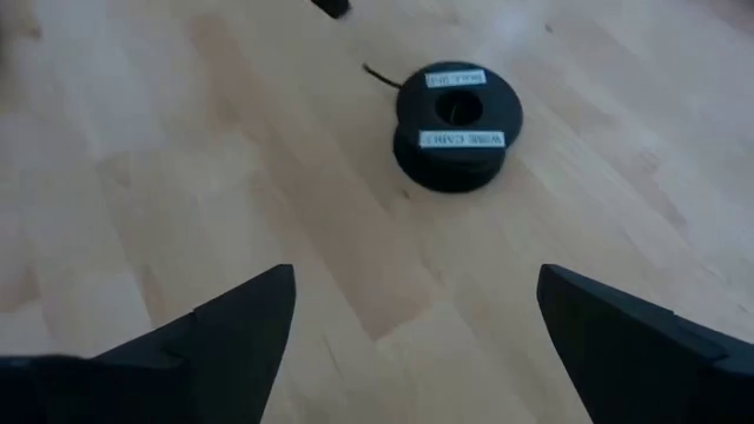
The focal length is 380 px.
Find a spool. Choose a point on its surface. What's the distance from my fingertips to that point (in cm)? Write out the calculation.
Where the fingertips would meet: pixel (417, 278), depth ≈ 10.9 cm
Spool: pixel (458, 126), depth ≈ 19.7 cm
Ahead = object depth - fingertip depth = 19.7 - 10.9 = 8.8 cm
Right of the fingertips ≈ 3.0 cm
Down from the fingertips ≈ -6.3 cm
Distance = sqrt(ahead^2 + right^2 + down^2) = sqrt(8.8^2 + 3.0^2 + (-6.3)^2) = 11.2 cm
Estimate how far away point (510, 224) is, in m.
0.210
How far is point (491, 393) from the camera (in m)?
0.173
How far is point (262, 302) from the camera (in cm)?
8.3
